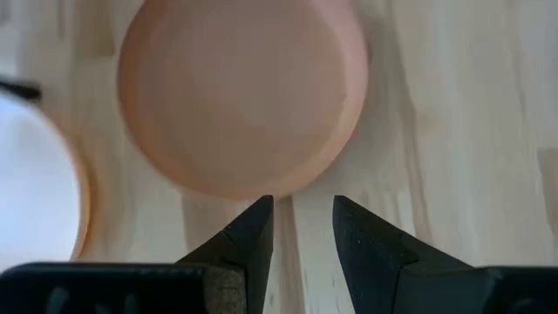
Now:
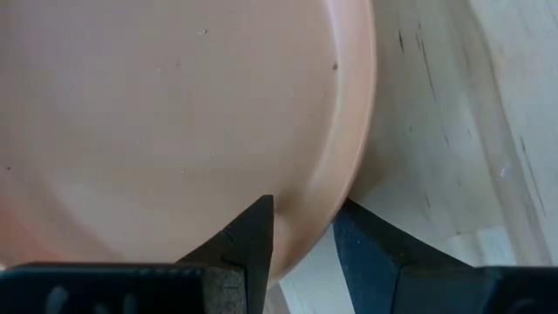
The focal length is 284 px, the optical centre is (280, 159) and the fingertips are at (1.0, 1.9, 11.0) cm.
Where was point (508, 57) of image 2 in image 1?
[423, 116]
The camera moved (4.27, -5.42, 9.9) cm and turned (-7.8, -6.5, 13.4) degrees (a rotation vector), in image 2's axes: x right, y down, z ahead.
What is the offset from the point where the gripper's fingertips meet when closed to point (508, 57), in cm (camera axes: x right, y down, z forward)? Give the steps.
Match in image 1: (423, 116)
Lens distortion: small
Corrected for the turn = (423, 116) rotated by (7.8, 6.5, -13.4) degrees = (452, 31)
Shift in x = 452 - 508 = -56 px
Pixels from centre = 452 - 280 = 172 px
Depth = (focal length × move right - pixels from centre × move ahead) / shift = (284 × 4.27 - 172 × 9.9) / (-56) = (1212.68 - 1702.8) / (-56) = -490.12 / (-56) = 8.8 cm
Right of the camera = (x - centre x) × depth / focal length = (508 - 280) × 8.8 / 284 = 7.1 cm
Down from the camera = (y - centre y) × depth / focal length = (57 - 159) × 8.8 / 284 = -3.2 cm
From the fingertips = (right, down, depth) - fingertips = (7.1, -3.2, 8.8) - (1.0, 1.9, 11.0) = (6.1, -5.1, -2.2) cm
Would the fingertips close on that exact spot? no
